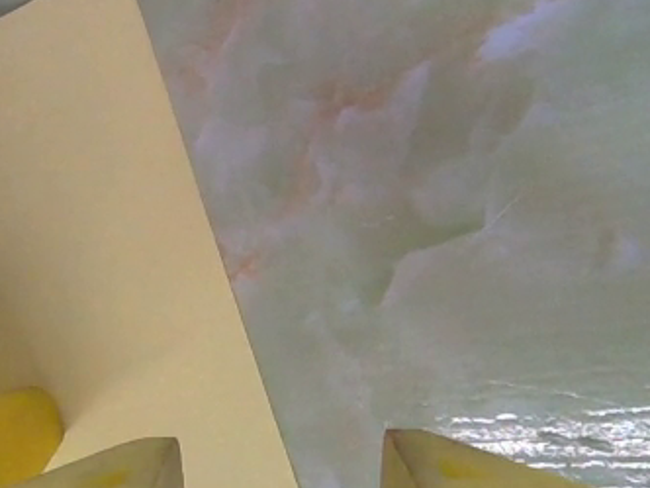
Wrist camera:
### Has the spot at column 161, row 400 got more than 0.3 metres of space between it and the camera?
No

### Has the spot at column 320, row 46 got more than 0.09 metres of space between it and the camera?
Yes

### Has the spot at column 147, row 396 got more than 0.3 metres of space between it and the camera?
No

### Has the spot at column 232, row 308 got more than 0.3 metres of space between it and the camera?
No

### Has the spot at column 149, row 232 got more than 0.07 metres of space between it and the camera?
Yes

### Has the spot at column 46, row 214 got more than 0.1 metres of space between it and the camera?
Yes

